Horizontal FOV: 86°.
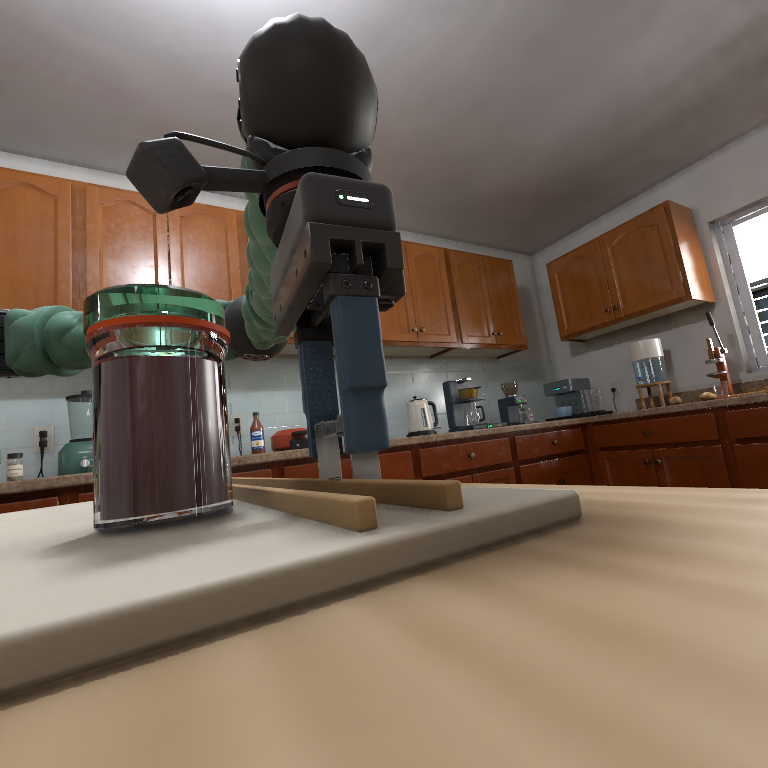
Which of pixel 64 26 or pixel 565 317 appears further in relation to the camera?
pixel 565 317

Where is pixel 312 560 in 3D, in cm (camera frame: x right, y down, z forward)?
(-1.4, 3.6, 8.3)

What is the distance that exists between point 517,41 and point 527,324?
2.180 meters

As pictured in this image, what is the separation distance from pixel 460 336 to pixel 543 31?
152.6 cm

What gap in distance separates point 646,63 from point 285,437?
2.365 meters

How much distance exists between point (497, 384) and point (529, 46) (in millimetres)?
2085

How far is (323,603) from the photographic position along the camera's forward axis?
81 millimetres

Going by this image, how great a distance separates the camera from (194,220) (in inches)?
77.26

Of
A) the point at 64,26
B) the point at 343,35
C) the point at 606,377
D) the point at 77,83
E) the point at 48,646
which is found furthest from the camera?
the point at 606,377

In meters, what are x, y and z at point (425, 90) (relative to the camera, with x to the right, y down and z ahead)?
(0.188, -1.327, 1.851)

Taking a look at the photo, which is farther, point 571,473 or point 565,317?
point 565,317

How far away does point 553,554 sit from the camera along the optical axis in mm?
94

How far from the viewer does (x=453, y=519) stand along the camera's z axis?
0.103m

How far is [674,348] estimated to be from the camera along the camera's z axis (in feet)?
9.095

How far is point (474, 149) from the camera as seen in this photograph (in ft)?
7.449

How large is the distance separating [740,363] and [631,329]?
2.272ft

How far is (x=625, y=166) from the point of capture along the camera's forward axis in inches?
102.00

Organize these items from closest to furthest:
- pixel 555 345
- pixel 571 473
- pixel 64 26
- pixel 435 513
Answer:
1. pixel 435 513
2. pixel 64 26
3. pixel 571 473
4. pixel 555 345

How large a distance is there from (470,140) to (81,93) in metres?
1.782

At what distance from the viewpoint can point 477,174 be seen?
249.1 centimetres

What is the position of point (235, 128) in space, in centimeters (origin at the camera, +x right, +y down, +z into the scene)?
(-70.1, -120.6, 193.2)

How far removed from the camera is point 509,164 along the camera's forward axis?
243.4 cm

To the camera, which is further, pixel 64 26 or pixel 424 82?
pixel 424 82
